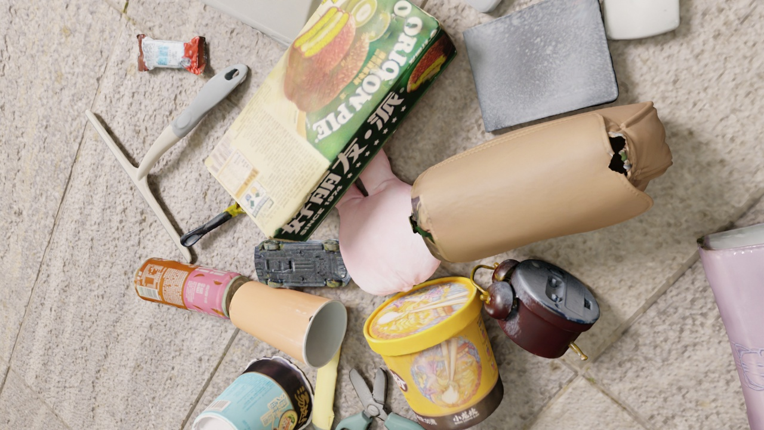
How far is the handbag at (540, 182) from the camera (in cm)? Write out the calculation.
Edge pixels: (410, 222), (672, 155)
Real size ≈ 22.0 cm
Apparent size = √((672 - 410)² + (222 - 155)²) = 270 px
Focal length ≈ 550 px
Depth = focal length · real size / apparent size = 550 · 22.0 / 270 = 44.8 cm
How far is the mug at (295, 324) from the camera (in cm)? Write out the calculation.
Edge pixels: (229, 310), (343, 338)
Real size ≈ 13.6 cm
Apparent size = √((343 - 229)² + (338 - 310)²) = 117 px
Depth = focal length · real size / apparent size = 550 · 13.6 / 117 = 63.9 cm
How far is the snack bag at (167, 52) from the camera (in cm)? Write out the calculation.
Edge pixels: (139, 52), (205, 56)
Real size ≈ 7.8 cm
Apparent size = √((205 - 139)² + (56 - 52)²) = 66 px
Depth = focal length · real size / apparent size = 550 · 7.8 / 66 = 65.0 cm
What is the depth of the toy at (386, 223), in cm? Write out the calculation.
Edge pixels: (379, 150), (427, 279)
Real size ≈ 14.2 cm
Apparent size = √((427 - 379)² + (279 - 150)²) = 138 px
Depth = focal length · real size / apparent size = 550 · 14.2 / 138 = 56.6 cm
